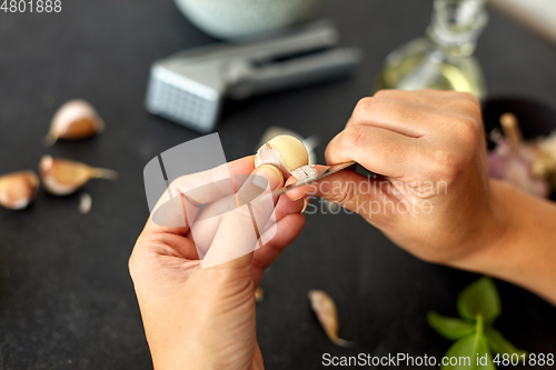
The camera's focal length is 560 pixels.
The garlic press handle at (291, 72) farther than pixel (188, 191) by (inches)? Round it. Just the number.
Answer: 5
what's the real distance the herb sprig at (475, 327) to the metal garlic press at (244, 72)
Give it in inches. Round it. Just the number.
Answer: 9
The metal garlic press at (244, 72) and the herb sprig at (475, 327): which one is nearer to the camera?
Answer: herb sprig
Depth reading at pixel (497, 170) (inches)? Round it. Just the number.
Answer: 15
